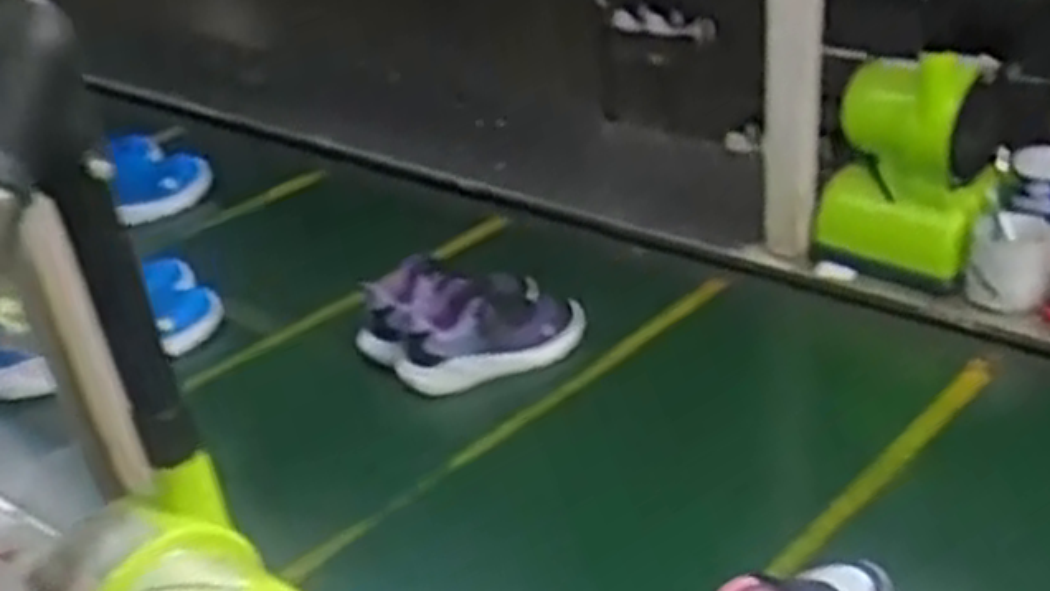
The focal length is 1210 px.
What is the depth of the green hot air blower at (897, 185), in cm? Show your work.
Edge pixels: (944, 52), (893, 278)
Real size ~ 24.9 cm
Size in the image = sqrt((944 - 893)**2 + (278 - 52)**2) = 232 px
Distance from the camera = focal length * real size / size in the image = 1210 * 24.9 / 232 = 129.9 cm
